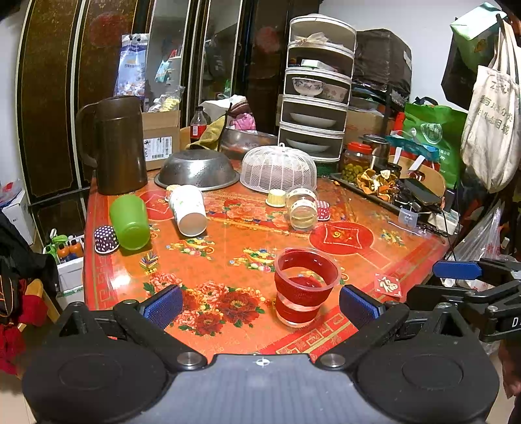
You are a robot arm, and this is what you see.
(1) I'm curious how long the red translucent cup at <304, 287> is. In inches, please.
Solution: 3.7 in.
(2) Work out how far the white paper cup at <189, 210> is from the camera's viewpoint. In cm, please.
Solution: 38.7 cm.
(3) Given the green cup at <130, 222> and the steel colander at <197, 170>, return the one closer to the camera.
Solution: The green cup.
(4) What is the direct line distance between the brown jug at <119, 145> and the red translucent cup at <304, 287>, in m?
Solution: 0.552 m.
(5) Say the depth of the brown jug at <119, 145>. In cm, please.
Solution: 50.6 cm.
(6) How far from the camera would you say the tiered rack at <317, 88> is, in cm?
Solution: 64.3 cm.
